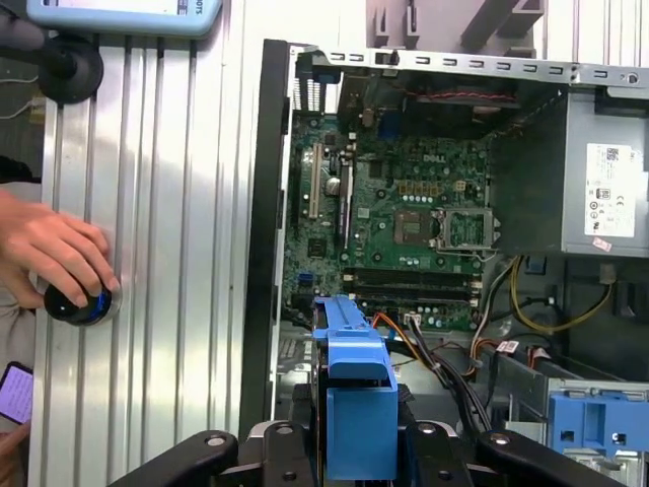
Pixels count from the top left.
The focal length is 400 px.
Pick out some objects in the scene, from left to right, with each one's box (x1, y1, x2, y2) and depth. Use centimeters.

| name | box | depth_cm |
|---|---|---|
| black round mount | [39, 34, 103, 105] | 48.4 |
| green motherboard | [282, 115, 493, 331] | 47.2 |
| blue plastic drive bracket | [313, 296, 398, 480] | 11.9 |
| blue plastic drive bracket | [549, 392, 649, 459] | 31.9 |

